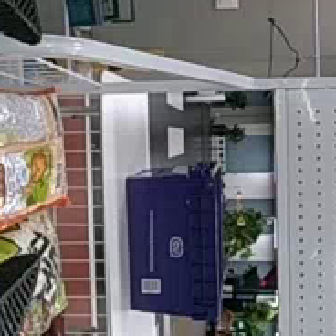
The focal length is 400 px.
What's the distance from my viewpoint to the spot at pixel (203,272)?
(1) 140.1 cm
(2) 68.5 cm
(1)
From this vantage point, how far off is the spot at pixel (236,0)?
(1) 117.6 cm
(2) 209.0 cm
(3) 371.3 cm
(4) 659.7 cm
(2)
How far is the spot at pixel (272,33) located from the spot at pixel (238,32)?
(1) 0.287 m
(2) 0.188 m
(2)
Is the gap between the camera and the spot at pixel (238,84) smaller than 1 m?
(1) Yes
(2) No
(1)
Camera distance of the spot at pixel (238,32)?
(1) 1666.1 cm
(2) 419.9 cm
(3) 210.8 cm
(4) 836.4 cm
(3)
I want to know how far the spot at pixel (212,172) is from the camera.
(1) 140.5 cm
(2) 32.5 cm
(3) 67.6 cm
(1)
